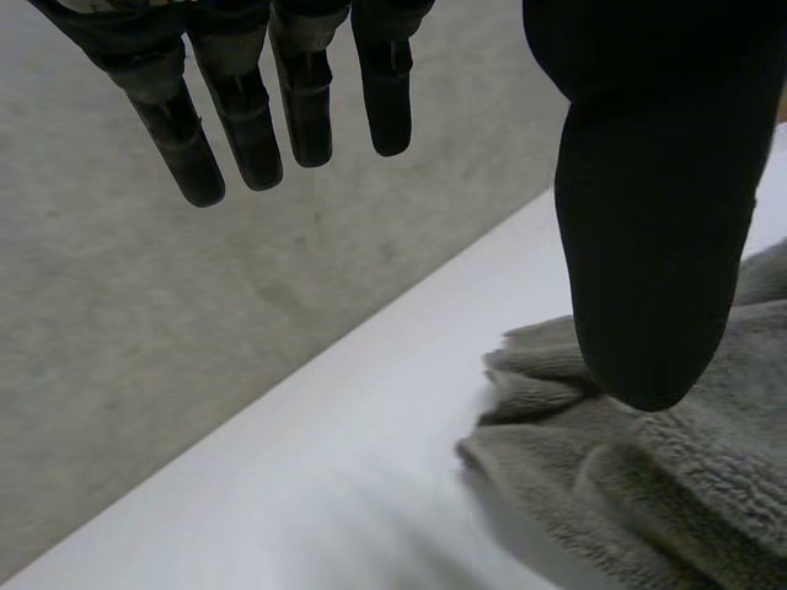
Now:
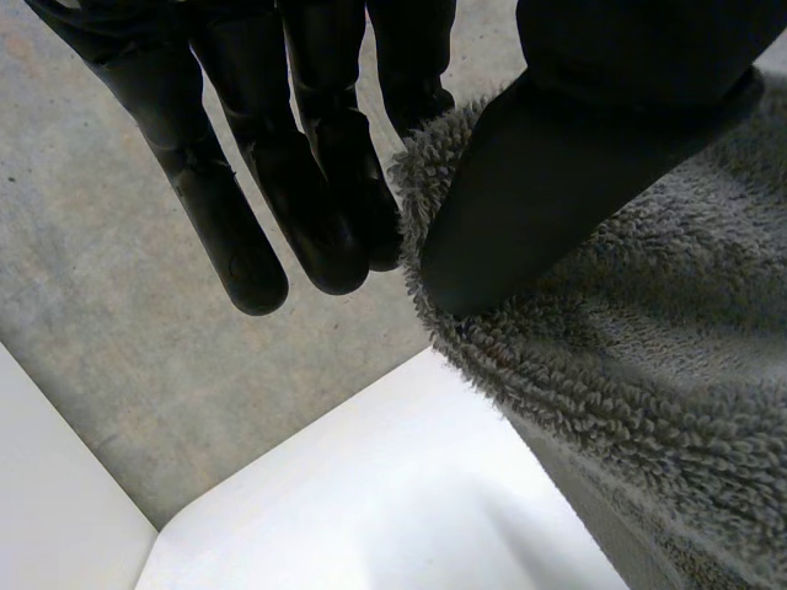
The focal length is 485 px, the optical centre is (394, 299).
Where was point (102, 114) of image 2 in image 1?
out of view
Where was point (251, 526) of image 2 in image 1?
out of view
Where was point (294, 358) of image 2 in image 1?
[52, 451]
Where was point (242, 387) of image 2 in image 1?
out of view
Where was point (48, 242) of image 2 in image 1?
out of view
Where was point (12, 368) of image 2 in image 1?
out of view
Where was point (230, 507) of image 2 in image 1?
out of view
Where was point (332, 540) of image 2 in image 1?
out of view
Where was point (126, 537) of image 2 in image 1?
out of view
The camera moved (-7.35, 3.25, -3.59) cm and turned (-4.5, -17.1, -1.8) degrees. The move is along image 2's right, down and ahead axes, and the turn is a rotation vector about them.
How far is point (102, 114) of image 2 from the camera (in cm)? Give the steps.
Match in image 1: out of view, so can't triangulate
Estimated depth ~ 58.9 cm
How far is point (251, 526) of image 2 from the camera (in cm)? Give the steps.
Match in image 1: out of view, so can't triangulate
Estimated depth ~ 51.6 cm
